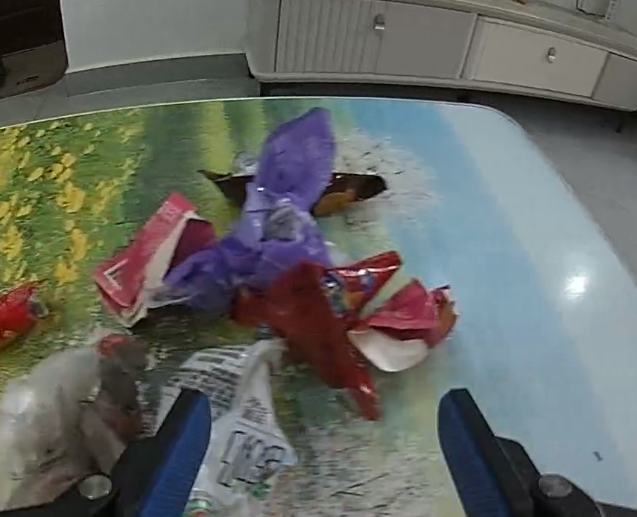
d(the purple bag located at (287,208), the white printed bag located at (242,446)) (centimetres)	10
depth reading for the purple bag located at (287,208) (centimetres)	20
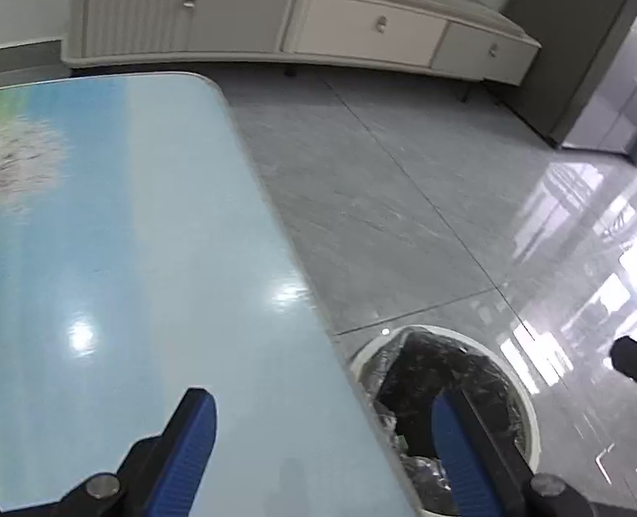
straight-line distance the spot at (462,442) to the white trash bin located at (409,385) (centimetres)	51
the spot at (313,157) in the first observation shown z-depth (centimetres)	22
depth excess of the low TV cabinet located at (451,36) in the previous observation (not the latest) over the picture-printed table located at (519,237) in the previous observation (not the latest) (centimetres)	89
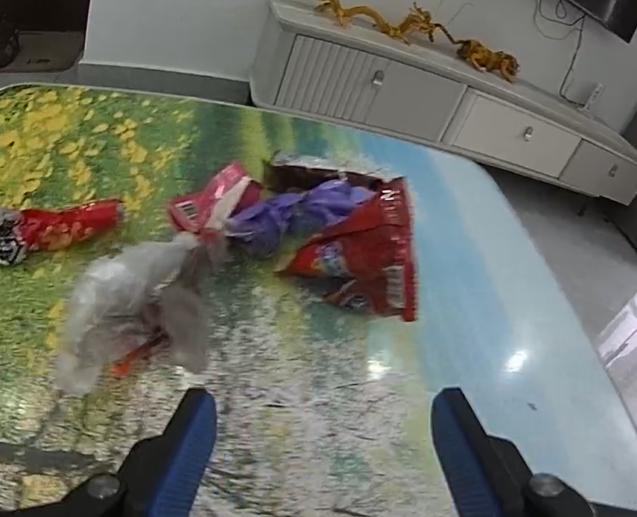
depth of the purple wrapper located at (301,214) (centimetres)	33
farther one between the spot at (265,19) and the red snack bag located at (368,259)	spot at (265,19)
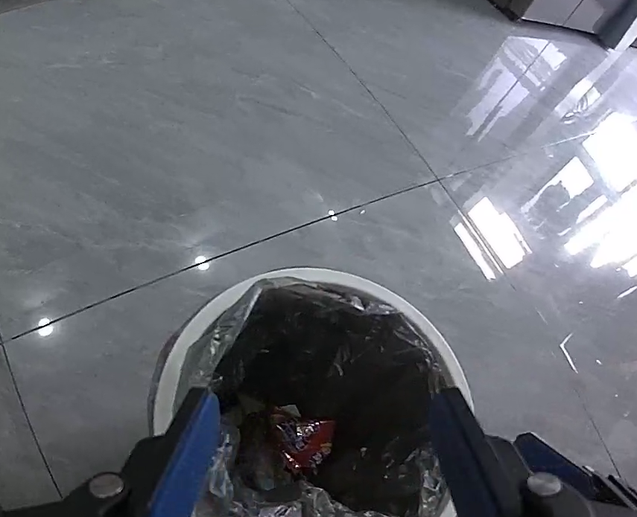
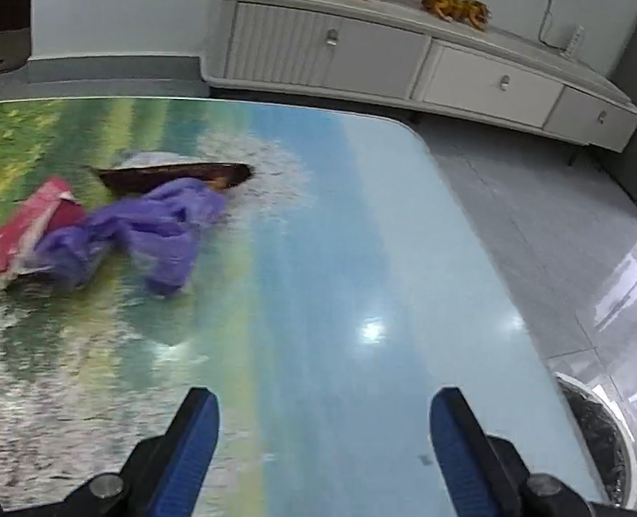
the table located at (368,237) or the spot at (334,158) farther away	spot at (334,158)
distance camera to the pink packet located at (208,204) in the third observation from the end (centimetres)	29
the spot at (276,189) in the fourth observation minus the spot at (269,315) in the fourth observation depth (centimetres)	38
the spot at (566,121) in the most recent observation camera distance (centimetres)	158
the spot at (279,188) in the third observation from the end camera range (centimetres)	36
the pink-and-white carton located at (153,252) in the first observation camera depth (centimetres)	22
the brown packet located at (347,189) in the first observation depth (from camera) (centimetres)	29
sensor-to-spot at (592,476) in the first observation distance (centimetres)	19
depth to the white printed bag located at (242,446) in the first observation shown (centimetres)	14
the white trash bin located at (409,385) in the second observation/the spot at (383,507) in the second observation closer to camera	spot at (383,507) in the second observation
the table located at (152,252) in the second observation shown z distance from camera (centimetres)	26
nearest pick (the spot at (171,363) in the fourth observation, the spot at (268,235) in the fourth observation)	spot at (171,363) in the fourth observation
